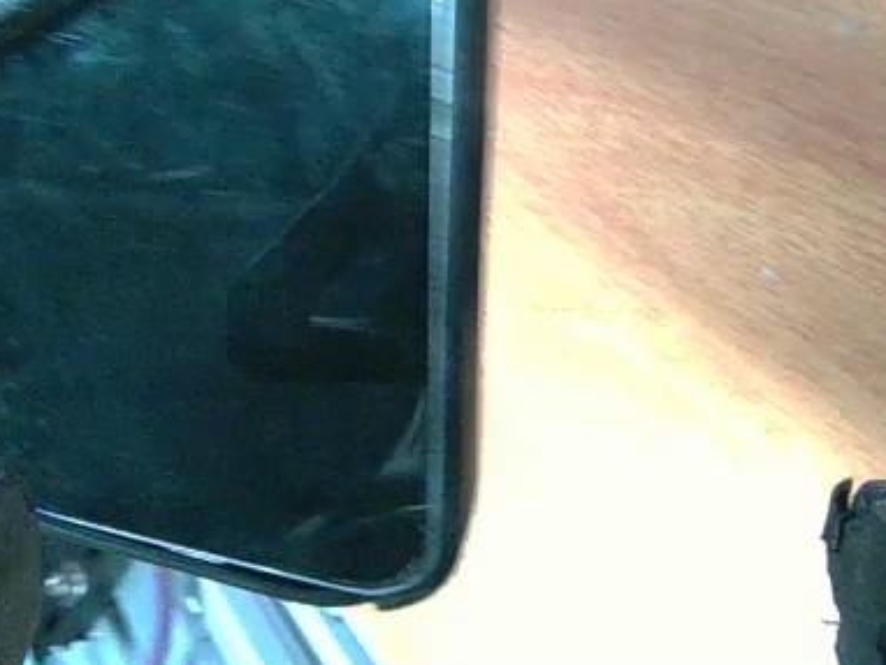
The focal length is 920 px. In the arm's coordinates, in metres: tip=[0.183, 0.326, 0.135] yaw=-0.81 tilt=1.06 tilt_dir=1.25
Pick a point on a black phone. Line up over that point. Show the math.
Black phone: pixel (202, 193)
Going straight down, the gripper lands at: (830, 576)
Error right in the picture ≈ -0.015 m
Error up in the picture ≈ 0.035 m
Picture right, in the arm's axes = (cos(yaw), sin(yaw)) = (cos(-0.81), sin(-0.81)) = (0.689, -0.724)
Picture up, in the arm's axes = (-sin(yaw), cos(yaw)) = (0.724, 0.689)
Move = error right × picture right + error up × picture up = -0.015 × (0.689, -0.724) + 0.035 × (0.724, 0.689) = (0.015, 0.035) m
Goal = tip + move = (0.183, 0.326) + (0.015, 0.035) = (0.198, 0.361) m
Length of the move = √(0.015² + 0.035²) = 0.038 m
Lined up to begin with (within 0.02 m)? 0.038 ≥ 0.02, so no
